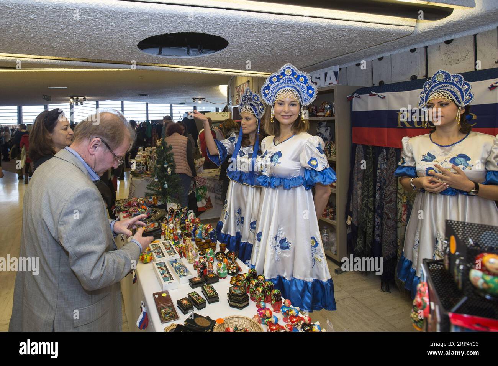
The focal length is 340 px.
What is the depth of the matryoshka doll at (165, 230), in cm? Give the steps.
Endpoints: (163, 222), (164, 239)
True size ≈ 13.5 cm
Apparent size = sqrt((164 - 163)^2 + (239 - 222)^2) = 17 px
Depth = focal length * true size / apparent size = 340 * 13.5 / 17 = 270.0 cm
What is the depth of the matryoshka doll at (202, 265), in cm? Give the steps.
Endpoints: (203, 258), (201, 277)
True size ≈ 11.0 cm
Apparent size = sqrt((203 - 201)^2 + (277 - 258)^2) = 19 px
Depth = focal length * true size / apparent size = 340 * 11.0 / 19 = 196.8 cm
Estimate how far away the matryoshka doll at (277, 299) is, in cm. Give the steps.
Endpoints: (276, 289), (276, 312)
True size ≈ 11.1 cm
Apparent size = 312 - 289 = 23 px
Depth = focal length * true size / apparent size = 340 * 11.1 / 23 = 164.1 cm
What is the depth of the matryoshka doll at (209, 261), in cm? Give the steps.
Endpoints: (209, 247), (210, 272)
True size ≈ 15.0 cm
Apparent size = sqrt((210 - 209)^2 + (272 - 247)^2) = 25 px
Depth = focal length * true size / apparent size = 340 * 15.0 / 25 = 204.0 cm
